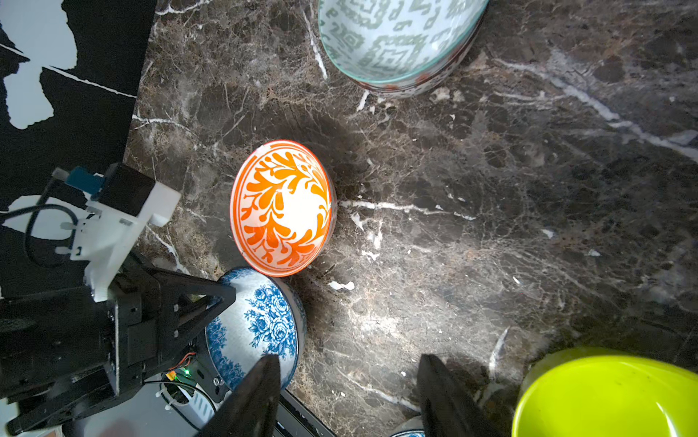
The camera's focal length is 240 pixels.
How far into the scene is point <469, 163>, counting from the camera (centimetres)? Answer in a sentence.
The photo places point <469, 163> at a depth of 20.8 centimeters.
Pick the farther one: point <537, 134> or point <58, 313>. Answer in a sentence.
Between point <537, 134> and point <58, 313>, the greater distance from the camera belongs to point <537, 134>.
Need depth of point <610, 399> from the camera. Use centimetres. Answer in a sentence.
The camera depth at point <610, 399> is 16.4 centimeters.
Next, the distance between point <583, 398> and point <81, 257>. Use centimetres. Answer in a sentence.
A string stretched from point <583, 398> to point <81, 257> would measure 36.0 centimeters.
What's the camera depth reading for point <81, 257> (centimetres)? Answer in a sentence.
In camera coordinates, point <81, 257> has a depth of 17.1 centimeters.
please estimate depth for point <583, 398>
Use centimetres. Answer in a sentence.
Judging by eye, point <583, 398> is 16.8 centimeters from the camera.
